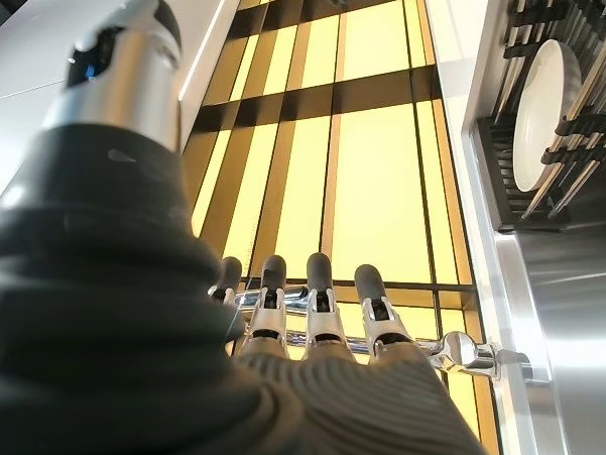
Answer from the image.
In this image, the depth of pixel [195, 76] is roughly 1.02 m.
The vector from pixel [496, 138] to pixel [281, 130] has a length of 0.59 m.
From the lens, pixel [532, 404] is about 0.40 m away.
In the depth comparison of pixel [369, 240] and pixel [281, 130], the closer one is pixel [369, 240].
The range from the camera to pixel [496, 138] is 0.54 m.
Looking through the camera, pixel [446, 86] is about 0.74 m away.
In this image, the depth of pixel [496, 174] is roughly 0.51 m.
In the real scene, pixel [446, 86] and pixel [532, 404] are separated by 0.64 m, point to point.
